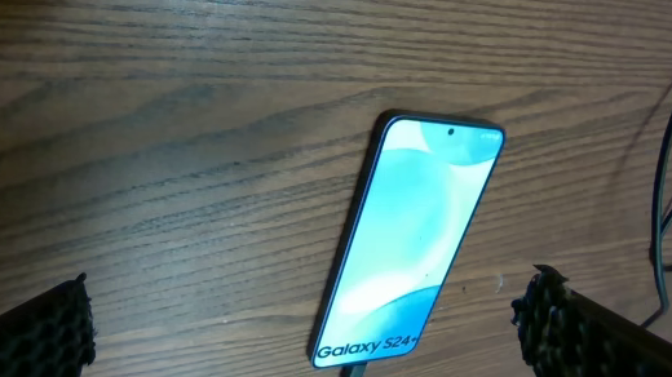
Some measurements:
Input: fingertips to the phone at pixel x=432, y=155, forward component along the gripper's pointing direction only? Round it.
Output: The axial distance from the jaws to the phone is 11 cm.
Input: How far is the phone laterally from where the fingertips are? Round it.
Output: Measured left/right from the fingertips, the phone sits 7 cm right.
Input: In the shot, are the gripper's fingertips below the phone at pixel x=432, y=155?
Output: Yes.
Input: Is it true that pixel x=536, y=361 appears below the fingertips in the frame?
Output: Yes.
